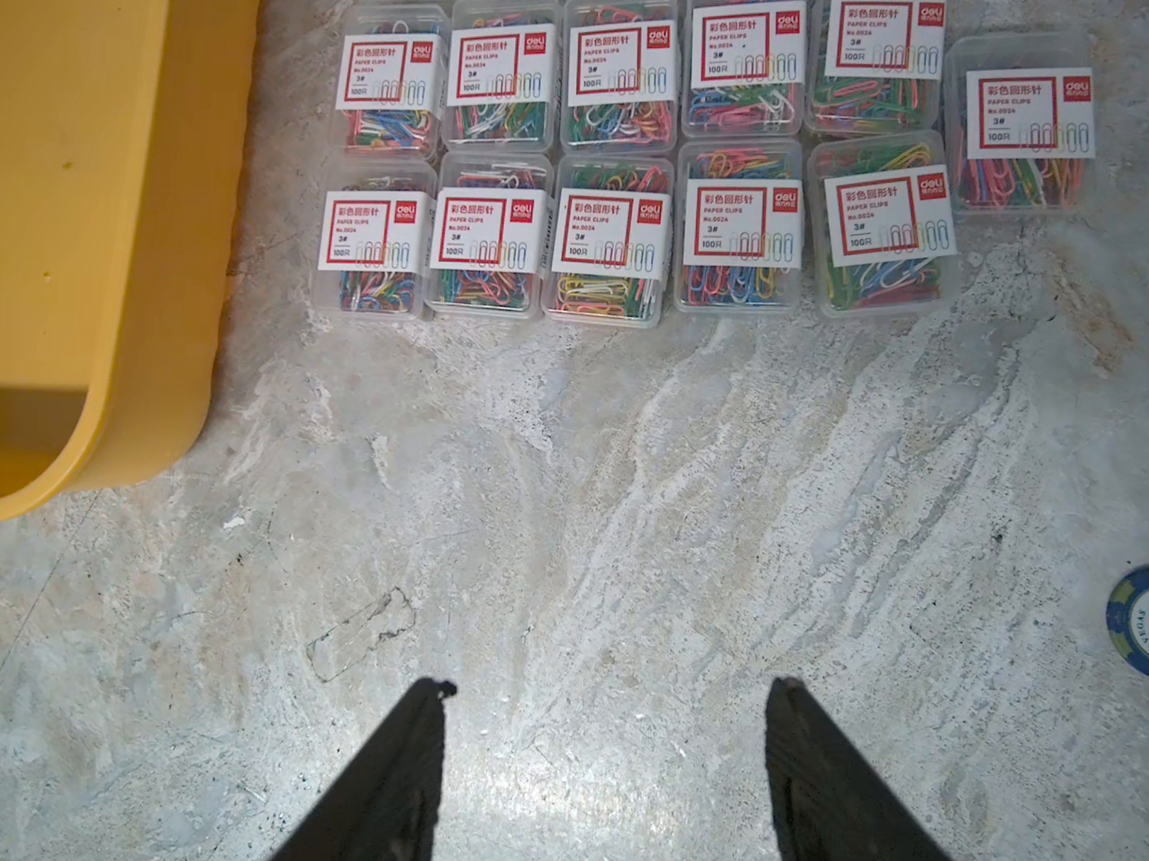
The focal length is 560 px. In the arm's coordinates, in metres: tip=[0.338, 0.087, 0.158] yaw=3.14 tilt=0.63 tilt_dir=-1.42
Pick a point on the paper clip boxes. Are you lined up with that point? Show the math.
Paper clip boxes: pixel (613, 232)
Where the gripper would land if lowered straight down: (636, 577)
Gap right in the picture ≈ -0.008 m
Gap up in the picture ≈ 0.136 m
Picture right, in the arm's axes = (cos(yaw), sin(yaw)) = (cos(3.14), sin(3.14)) = (-1.000, 0.002)
Picture up, in the arm's axes = (-sin(yaw), cos(yaw)) = (-0.002, -1.000)
Move = gap right × picture right + gap up × picture up = -0.008 × (-1.000, 0.002) + 0.136 × (-0.002, -1.000) = (0.008, -0.136) m
New position = tip + move = (0.338, 0.087) + (0.008, -0.136) = (0.346, -0.049) m
Length of the move = √(0.008² + (-0.136)²) = 0.136 m
Lined up (within 0.02 m)? 0.136 ≥ 0.02, so no
